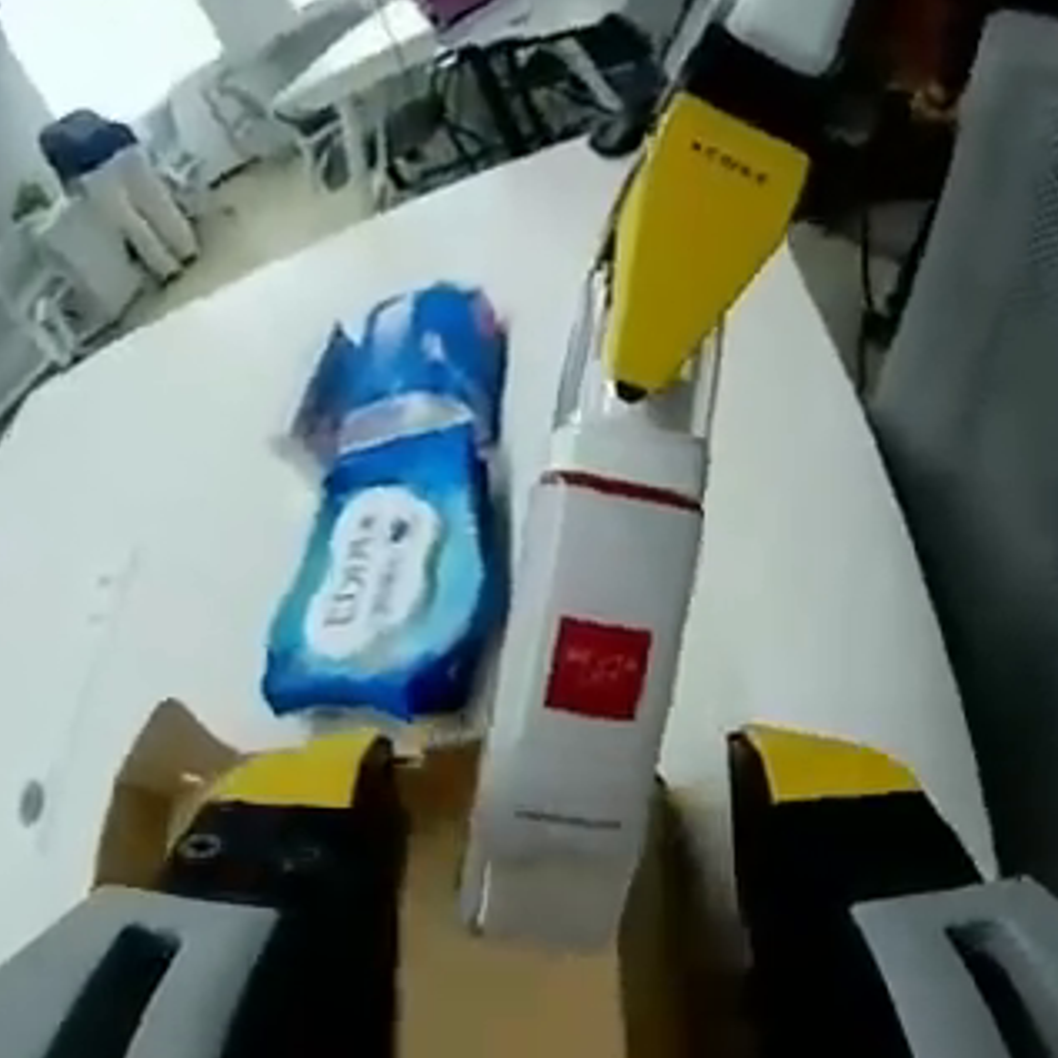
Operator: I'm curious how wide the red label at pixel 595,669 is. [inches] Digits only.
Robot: 0.6
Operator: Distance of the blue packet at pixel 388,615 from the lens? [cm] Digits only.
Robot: 33.8
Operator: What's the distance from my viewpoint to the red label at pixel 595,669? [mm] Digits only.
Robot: 105
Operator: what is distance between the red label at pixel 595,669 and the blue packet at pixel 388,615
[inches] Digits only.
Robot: 10.1
